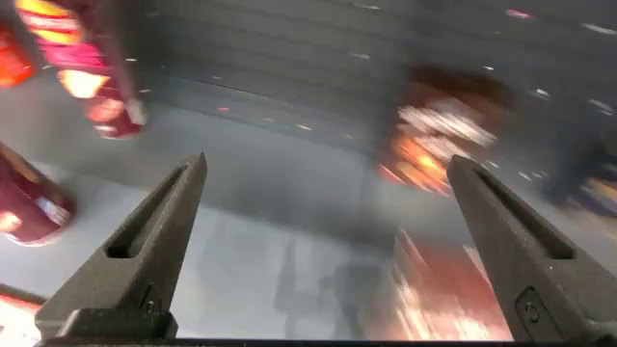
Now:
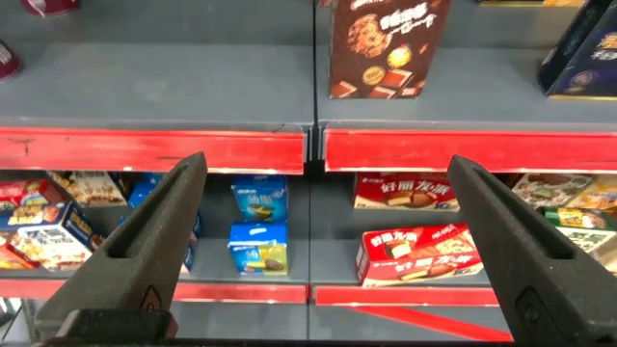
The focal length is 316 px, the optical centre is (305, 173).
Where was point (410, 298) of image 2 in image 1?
out of view
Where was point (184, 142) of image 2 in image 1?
out of view
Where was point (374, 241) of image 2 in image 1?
out of view
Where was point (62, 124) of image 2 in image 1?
hidden
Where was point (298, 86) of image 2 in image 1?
[326, 314]
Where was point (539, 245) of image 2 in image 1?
on the gripper
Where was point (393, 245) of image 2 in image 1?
out of view
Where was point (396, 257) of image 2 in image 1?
out of view
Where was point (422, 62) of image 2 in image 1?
out of view
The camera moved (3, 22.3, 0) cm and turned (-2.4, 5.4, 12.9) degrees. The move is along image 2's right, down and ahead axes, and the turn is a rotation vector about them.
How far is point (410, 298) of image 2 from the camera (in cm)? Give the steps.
Same point in image 1: out of view, so can't triangulate
Depth ≈ 66.5 cm
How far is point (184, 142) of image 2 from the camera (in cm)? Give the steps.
Same point in image 1: out of view, so can't triangulate
Depth ≈ 29.5 cm
